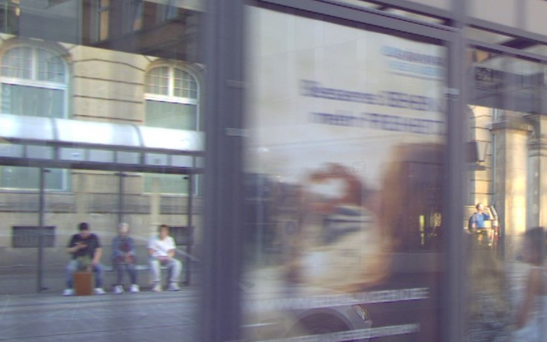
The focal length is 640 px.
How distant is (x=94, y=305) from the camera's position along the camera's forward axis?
1044 cm

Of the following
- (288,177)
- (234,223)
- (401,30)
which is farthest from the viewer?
(401,30)

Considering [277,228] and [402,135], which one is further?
[402,135]

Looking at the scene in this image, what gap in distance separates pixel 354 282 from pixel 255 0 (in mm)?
1271

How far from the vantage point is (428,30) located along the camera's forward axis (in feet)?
10.2

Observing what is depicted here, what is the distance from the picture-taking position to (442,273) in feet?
10.00

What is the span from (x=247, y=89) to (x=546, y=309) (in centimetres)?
244

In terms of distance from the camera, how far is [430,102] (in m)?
3.19

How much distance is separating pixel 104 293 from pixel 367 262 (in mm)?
9072

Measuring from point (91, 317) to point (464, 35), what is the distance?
7495 mm

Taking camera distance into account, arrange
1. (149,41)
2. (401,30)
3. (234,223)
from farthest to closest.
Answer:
(149,41), (401,30), (234,223)

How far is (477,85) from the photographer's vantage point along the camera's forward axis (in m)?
4.89

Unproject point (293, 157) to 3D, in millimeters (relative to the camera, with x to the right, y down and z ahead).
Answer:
(93, -55, 2852)

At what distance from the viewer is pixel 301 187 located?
287 cm

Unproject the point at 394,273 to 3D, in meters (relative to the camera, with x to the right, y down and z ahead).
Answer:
(0.59, 0.48, 3.05)

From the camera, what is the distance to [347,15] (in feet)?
9.50

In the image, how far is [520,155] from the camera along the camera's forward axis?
22715 millimetres

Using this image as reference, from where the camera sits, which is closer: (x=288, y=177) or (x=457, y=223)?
(x=288, y=177)

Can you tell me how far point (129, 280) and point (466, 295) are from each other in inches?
373

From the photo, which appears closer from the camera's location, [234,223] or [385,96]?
[234,223]

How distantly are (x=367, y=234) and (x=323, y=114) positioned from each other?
0.58 meters

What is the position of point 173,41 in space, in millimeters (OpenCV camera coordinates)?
(-615, -786, 4252)

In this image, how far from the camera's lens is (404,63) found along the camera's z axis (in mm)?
3144
